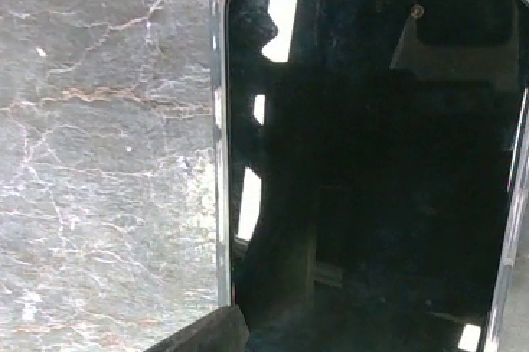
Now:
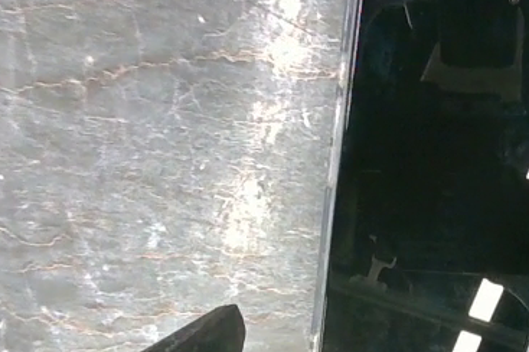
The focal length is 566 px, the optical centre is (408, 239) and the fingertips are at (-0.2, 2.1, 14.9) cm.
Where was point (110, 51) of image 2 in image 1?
out of view
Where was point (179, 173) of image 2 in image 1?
[46, 235]
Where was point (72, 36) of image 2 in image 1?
out of view
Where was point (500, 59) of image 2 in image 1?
[408, 84]
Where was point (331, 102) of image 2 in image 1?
[214, 144]
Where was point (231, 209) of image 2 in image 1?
[114, 272]
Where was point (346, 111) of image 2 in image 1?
[231, 155]
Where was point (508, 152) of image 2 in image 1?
[429, 189]
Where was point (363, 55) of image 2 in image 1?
[239, 87]
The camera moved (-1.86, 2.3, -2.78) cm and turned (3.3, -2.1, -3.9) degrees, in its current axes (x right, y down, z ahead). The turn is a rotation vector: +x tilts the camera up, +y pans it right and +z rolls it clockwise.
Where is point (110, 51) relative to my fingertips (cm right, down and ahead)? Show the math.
In image 1: out of view, so can't triangulate
Depth by eye ≈ 17.4 cm
Right of the camera = (x - centre x) × depth / focal length = (110 - 408) × 17.4 / 566 = -9.2 cm
Down from the camera = (y - centre y) × depth / focal length = (51 - 239) × 17.4 / 566 = -5.8 cm
Offset = (right, down, depth) - fingertips = (-9.2, -5.8, 17.4) - (-0.2, 2.1, 14.9) = (-9.0, -7.9, 2.5) cm
Would closing now pinch that exact spot? no
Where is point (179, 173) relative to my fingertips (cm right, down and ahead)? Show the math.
In image 1: (46, 235)
Lens distortion: small
Without the rotation = (46, 235) rotated by (-3.3, 2.1, 3.9) degrees = (75, 244)
Disparity in x = 75 - 179 = -104 px
Pixels from centre = 75 - 408 = -333 px
Depth = (focal length × move right - pixels from centre × move ahead) / disparity = (566 × (-1.86) - (-333) × (-2.78)) / (-104) = (-1052.76 - 925.74) / (-104) = -1978.5 / (-104) = 19.0 cm
Right of the camera = (x - centre x) × depth / focal length = (179 - 408) × 19.0 / 566 = -7.7 cm
Down from the camera = (y - centre y) × depth / focal length = (173 - 239) × 19.0 / 566 = -2.2 cm
Offset = (right, down, depth) - fingertips = (-7.7, -2.2, 19.0) - (-0.2, 2.1, 14.9) = (-7.5, -4.3, 4.1) cm
Would closing now pinch that exact spot? no
